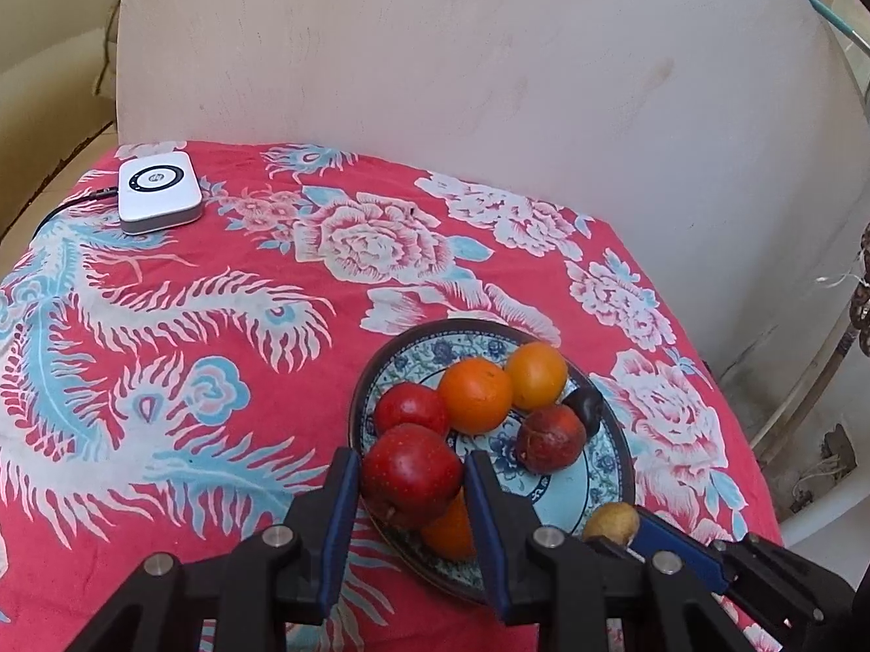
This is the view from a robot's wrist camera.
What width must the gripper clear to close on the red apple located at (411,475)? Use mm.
I'd say 30 millimetres.
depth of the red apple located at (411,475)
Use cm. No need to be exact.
11 centimetres from the camera.
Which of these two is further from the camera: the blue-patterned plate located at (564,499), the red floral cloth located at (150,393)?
It's the blue-patterned plate.
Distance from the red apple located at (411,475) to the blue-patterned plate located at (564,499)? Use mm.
I get 103 millimetres.
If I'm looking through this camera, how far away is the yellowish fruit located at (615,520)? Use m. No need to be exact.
Its depth is about 0.13 metres.
